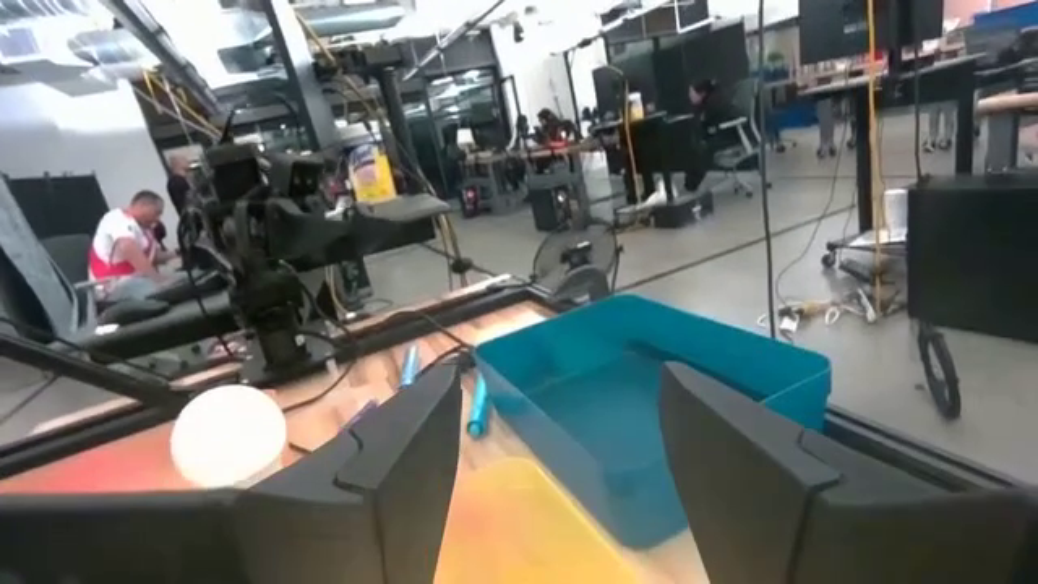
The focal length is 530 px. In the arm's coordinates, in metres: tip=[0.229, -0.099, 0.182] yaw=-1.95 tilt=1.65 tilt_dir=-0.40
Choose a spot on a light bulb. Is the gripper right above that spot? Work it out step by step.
Light bulb: at (229, 437)
Spot straight below the gripper: below the picture
Error right in the picture ≈ -0.181 m
Error up in the picture ≈ 0.152 m
Picture right, in the arm's axes = (cos(yaw), sin(yaw)) = (cos(-1.95), sin(-1.95)) = (-0.370, -0.929)
Picture up, in the arm's axes = (-sin(yaw), cos(yaw)) = (0.929, -0.370)
Move = error right × picture right + error up × picture up = -0.181 × (-0.370, -0.929) + 0.152 × (0.929, -0.370) = (0.208, 0.112) m
New position = tip + move = (0.229, -0.099) + (0.208, 0.112) = (0.437, 0.013) m
Length of the move = √(0.208² + 0.112²) = 0.236 m
Lined up (within 0.02 m)? 0.236 ≥ 0.02, so no
